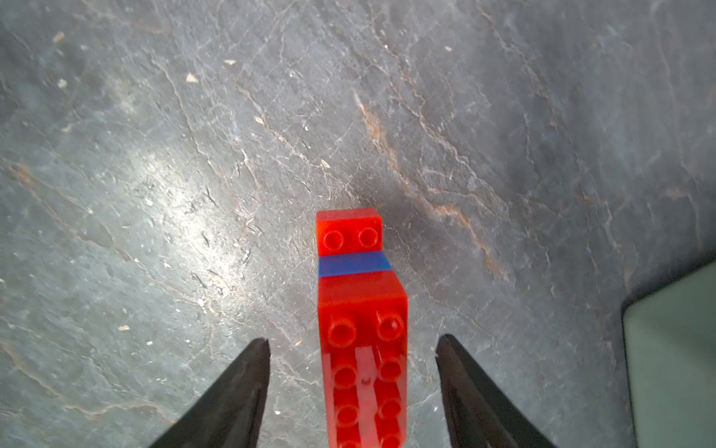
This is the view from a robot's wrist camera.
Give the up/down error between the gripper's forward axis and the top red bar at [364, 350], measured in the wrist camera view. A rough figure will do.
Up by 1 cm
